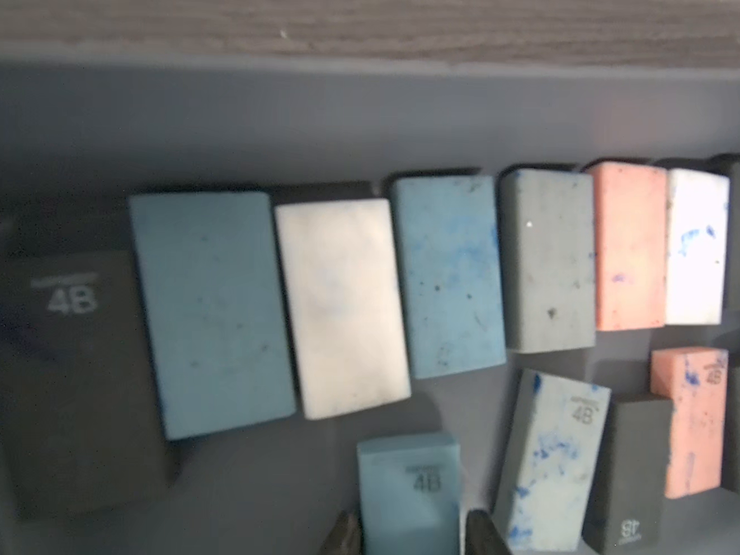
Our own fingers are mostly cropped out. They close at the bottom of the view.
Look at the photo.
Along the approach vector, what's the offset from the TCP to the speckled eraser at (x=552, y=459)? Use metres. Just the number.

0.013

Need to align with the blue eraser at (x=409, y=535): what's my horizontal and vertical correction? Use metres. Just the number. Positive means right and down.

(0.000, -0.009)

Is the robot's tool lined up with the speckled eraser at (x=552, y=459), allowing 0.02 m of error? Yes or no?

No

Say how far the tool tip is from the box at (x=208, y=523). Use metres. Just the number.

0.047

